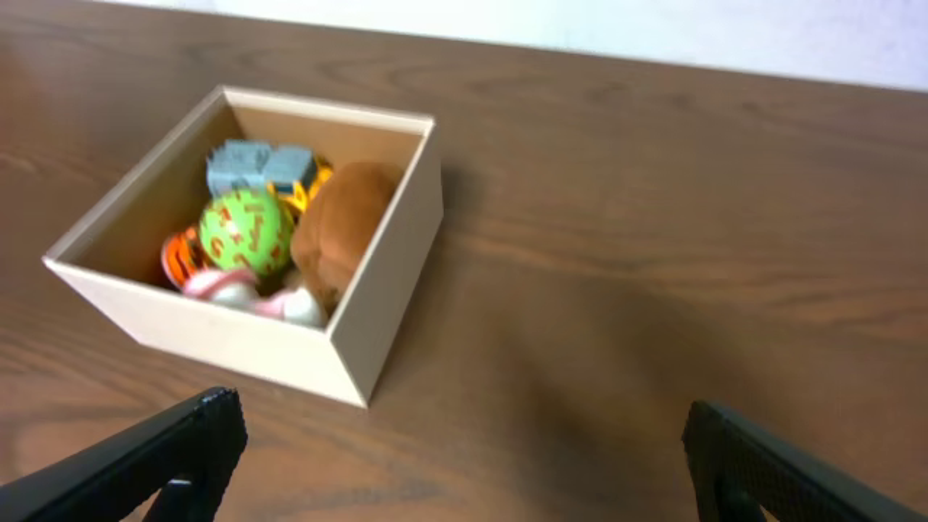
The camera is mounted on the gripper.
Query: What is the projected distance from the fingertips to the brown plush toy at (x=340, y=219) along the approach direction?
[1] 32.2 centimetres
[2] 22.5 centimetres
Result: 2
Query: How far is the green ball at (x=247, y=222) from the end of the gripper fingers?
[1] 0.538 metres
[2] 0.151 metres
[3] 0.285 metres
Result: 3
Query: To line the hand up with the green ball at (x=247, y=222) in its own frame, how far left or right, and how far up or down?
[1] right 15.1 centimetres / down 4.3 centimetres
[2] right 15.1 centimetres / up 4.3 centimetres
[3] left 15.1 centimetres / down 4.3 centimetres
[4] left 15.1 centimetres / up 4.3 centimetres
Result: 3
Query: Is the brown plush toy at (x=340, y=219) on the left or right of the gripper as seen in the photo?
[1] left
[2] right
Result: 1
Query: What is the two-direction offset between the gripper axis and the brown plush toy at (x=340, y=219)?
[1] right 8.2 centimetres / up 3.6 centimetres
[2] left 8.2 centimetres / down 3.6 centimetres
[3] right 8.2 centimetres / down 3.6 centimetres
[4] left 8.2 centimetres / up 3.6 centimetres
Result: 2
